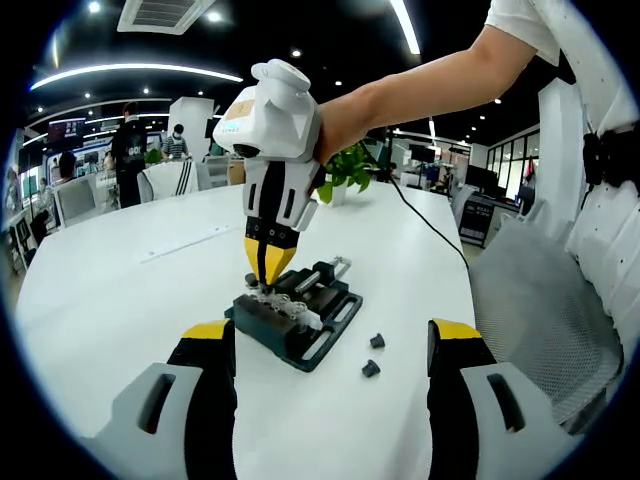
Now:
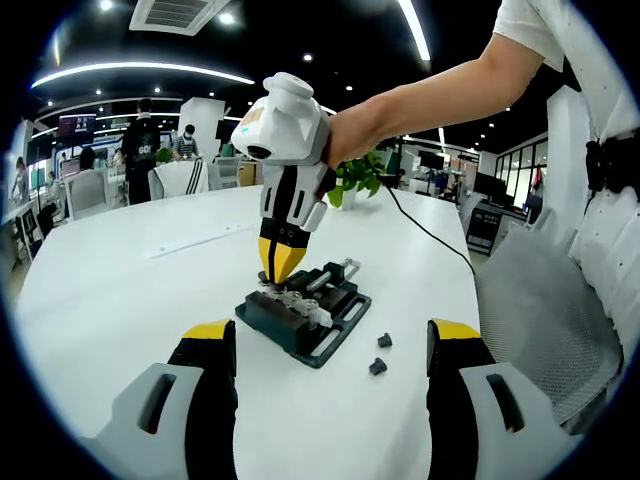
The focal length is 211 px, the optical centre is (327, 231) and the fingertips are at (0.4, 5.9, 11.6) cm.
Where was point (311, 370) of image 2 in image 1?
[303, 374]
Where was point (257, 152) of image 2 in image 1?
[244, 151]
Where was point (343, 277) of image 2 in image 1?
[333, 276]
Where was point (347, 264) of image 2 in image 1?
[337, 262]
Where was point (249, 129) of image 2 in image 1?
[237, 125]
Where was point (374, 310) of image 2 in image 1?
[366, 310]
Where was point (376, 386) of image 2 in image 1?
[370, 388]
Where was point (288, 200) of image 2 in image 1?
[277, 199]
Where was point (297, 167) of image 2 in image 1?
[285, 163]
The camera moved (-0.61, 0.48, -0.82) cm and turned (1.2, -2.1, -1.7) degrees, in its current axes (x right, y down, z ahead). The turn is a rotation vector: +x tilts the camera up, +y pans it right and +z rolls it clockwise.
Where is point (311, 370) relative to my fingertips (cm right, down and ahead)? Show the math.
Match in image 1: (303, 374)
Lens distortion: too large to triangulate
Estimated depth ~ 18.6 cm
Right of the camera ~ -1.6 cm
Down from the camera ~ 14.5 cm
Offset = (right, down, depth) - fingertips = (-1.6, 14.5, 18.6) - (0.4, 5.9, 11.6) = (-2.0, 8.6, 7.0) cm
If I closed now, would that point be between the fingertips? no
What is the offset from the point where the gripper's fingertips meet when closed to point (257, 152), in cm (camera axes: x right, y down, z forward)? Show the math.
Match in image 1: (244, 151)
Lens distortion: too large to triangulate
Estimated depth ~ 17.1 cm
Right of the camera ~ -6.2 cm
Down from the camera ~ -7.0 cm
Offset = (right, down, depth) - fingertips = (-6.2, -7.0, 17.1) - (0.4, 5.9, 11.6) = (-6.6, -12.9, 5.5) cm
If I closed now, would that point be between the fingertips? no
